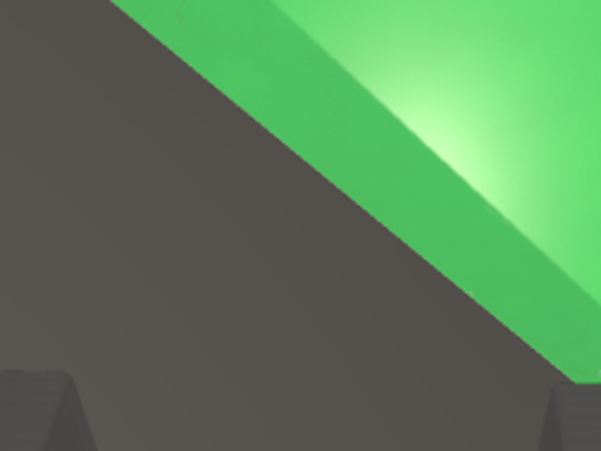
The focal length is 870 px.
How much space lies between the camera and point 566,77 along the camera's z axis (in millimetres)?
273

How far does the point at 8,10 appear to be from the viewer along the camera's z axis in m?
0.342

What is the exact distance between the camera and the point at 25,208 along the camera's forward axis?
30.3cm

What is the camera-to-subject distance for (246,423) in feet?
1.082

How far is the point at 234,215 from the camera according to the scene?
38.2 centimetres

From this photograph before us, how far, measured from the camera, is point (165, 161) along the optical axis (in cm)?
36.6

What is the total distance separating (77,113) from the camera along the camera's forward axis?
1.123ft

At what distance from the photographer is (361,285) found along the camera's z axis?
1.403 ft
